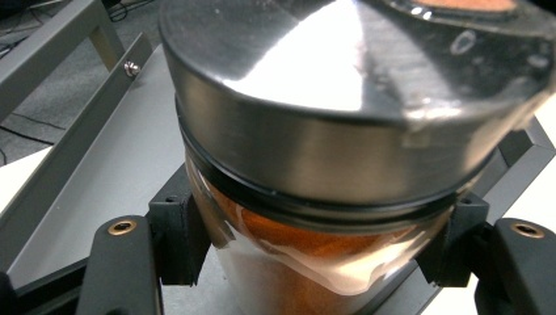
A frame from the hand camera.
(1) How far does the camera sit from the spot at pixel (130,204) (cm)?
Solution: 15.6
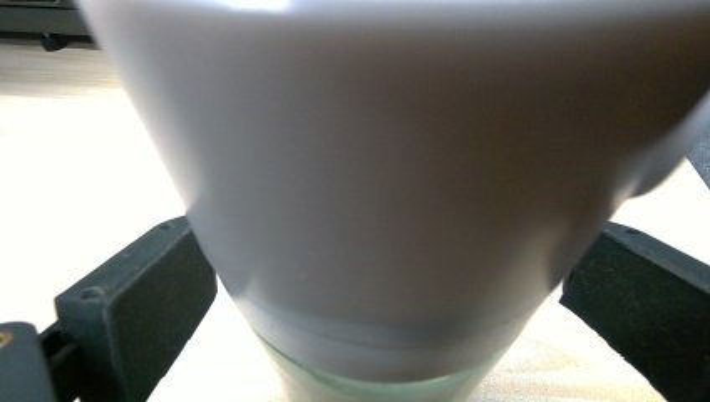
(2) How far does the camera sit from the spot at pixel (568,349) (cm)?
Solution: 16.6
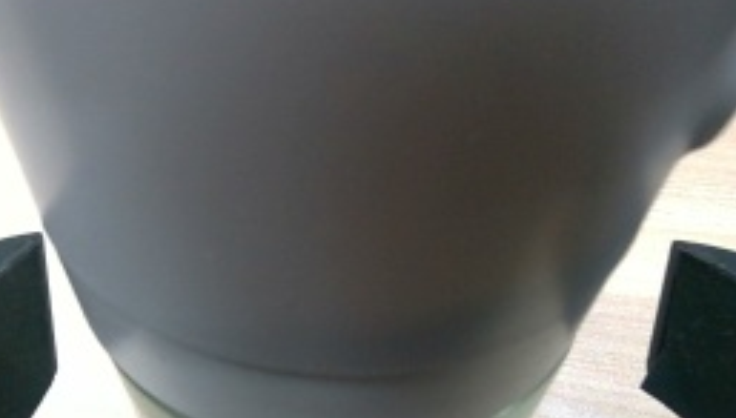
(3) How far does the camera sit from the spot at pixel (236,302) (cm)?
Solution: 6.0
